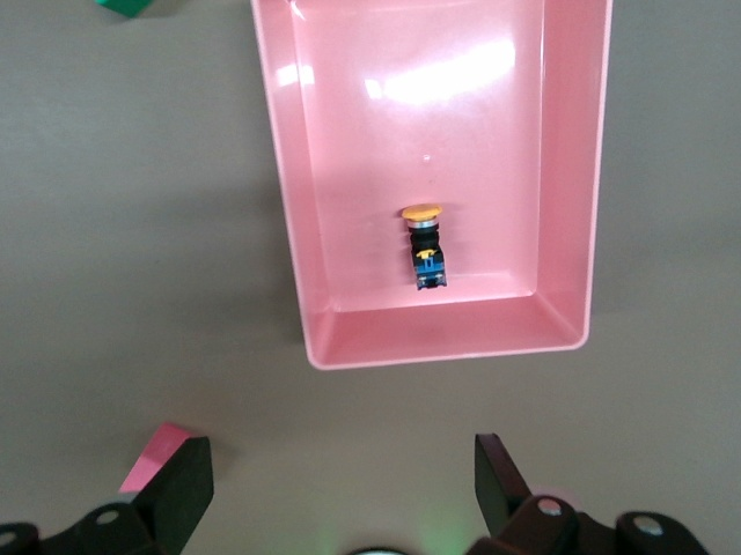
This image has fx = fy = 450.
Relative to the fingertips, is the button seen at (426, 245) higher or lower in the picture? Higher.
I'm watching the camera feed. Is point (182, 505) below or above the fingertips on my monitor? Below.
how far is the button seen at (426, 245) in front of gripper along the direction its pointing 10.5 in.
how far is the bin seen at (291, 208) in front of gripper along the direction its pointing 7.8 in.
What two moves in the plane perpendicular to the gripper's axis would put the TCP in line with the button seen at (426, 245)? 2.5 in right and 2.4 in up.
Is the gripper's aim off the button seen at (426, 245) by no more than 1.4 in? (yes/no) No.
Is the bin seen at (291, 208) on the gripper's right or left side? Left.
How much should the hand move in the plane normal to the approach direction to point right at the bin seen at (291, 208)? 2.0 in left and 3.6 in up.
